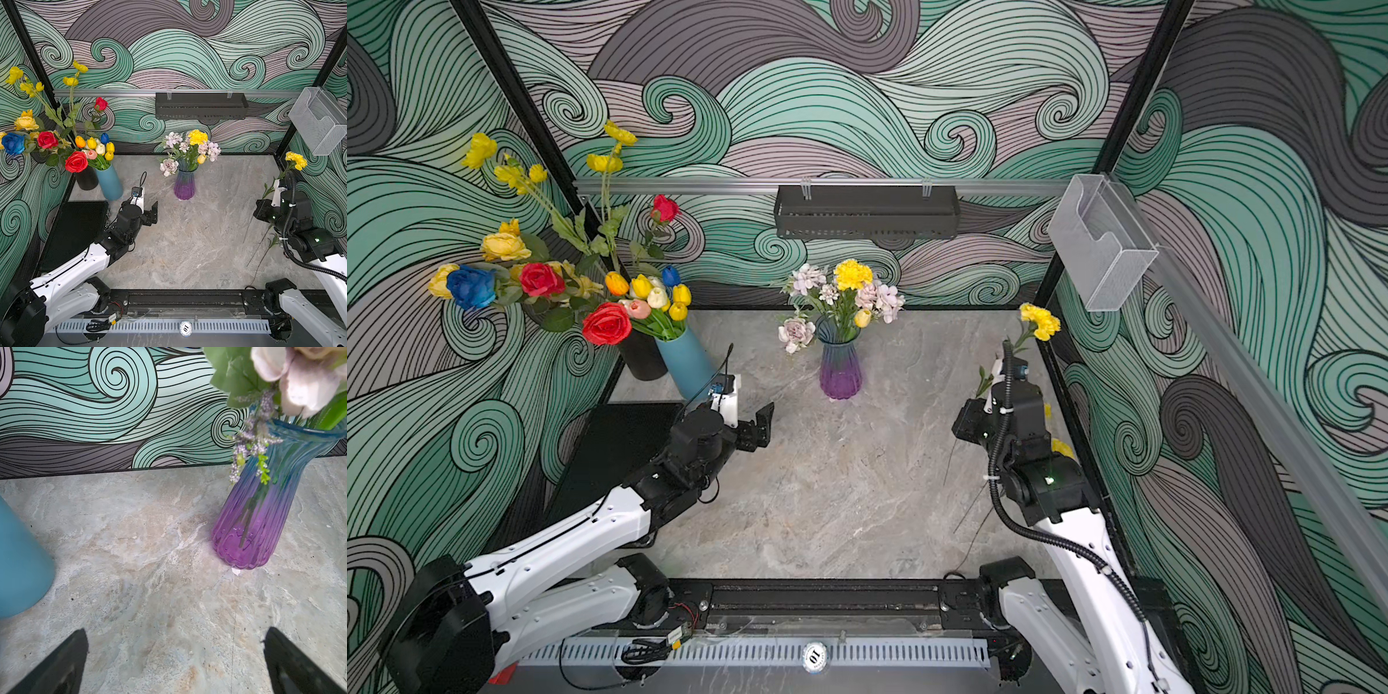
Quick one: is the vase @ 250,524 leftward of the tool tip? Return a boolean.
false

